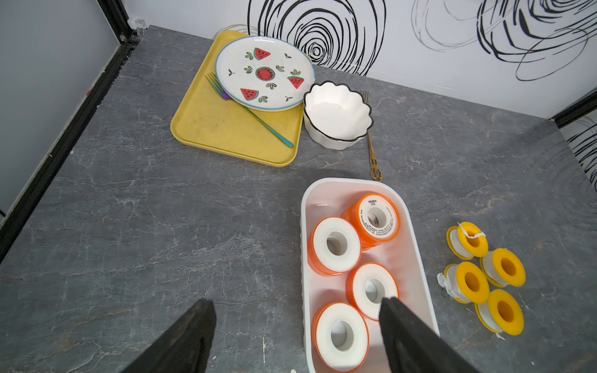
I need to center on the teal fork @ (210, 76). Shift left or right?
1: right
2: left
2: left
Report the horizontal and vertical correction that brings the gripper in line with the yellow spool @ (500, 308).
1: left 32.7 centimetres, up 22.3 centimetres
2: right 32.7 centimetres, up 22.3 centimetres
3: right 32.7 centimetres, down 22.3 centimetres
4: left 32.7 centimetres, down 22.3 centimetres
3: right 32.7 centimetres, down 22.3 centimetres
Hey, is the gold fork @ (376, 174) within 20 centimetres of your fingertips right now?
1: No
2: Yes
1: No
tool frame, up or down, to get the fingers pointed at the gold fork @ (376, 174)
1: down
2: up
1: down
